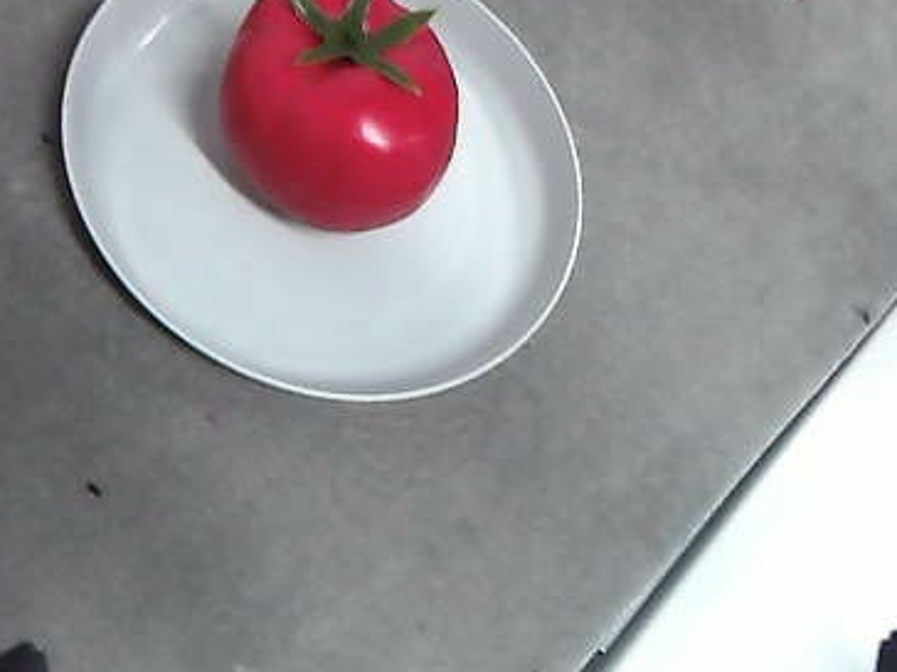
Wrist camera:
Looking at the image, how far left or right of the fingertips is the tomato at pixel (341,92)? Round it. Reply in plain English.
The horizontal offset in the image from the tool tip to the tomato at pixel (341,92) is 4 cm to the left.
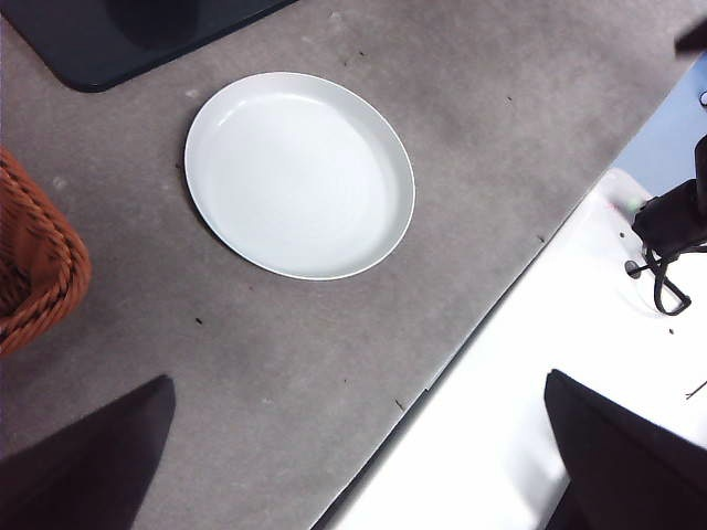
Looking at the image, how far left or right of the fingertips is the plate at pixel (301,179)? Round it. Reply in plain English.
The horizontal offset in the image from the tool tip to the plate at pixel (301,179) is 5 cm to the left.
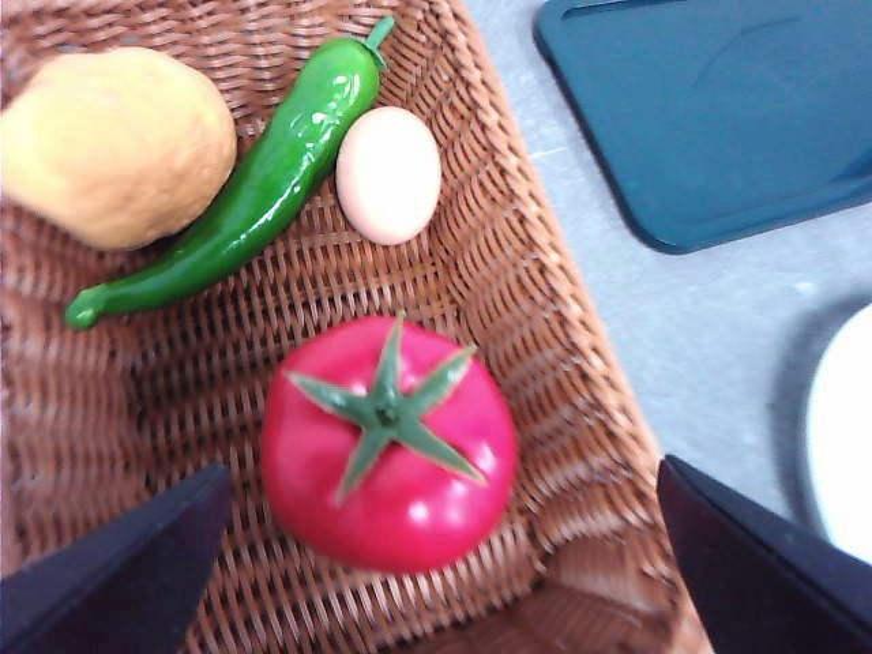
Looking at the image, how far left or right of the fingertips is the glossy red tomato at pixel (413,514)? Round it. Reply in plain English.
The horizontal offset in the image from the tool tip to the glossy red tomato at pixel (413,514) is 1 cm to the left.
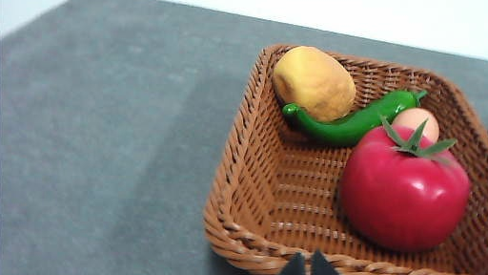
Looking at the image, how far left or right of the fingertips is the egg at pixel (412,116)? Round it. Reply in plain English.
The horizontal offset in the image from the tool tip to the egg at pixel (412,116) is 9 cm to the right.
